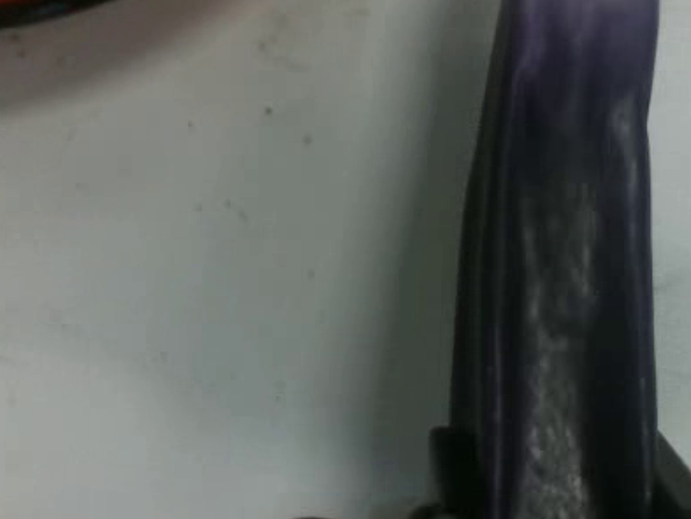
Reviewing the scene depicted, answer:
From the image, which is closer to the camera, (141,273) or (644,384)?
(644,384)

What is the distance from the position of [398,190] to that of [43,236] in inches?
2.99

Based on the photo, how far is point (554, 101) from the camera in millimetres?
170

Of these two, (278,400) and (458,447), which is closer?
(458,447)

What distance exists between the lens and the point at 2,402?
22.6cm

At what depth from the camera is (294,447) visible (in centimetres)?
22.1

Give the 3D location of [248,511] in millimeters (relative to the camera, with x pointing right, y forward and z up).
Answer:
(-20, 221, -53)

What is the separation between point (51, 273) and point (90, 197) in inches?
0.71

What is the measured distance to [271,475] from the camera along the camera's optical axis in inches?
8.68

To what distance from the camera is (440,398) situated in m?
0.220

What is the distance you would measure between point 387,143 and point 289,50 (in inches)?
1.14

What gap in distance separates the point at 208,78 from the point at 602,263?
0.102 metres

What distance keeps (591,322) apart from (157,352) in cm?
10.0

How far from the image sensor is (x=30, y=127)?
23.1 centimetres

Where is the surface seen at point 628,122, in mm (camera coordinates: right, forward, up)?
(45, 171, 22)

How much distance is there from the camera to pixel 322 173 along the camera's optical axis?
0.740 feet

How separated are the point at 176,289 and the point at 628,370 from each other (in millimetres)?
103

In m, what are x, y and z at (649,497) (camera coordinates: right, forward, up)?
(0.045, 0.155, -0.035)

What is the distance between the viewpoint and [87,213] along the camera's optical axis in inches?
8.98

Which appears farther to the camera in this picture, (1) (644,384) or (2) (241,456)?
(2) (241,456)

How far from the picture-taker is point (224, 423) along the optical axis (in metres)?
0.222
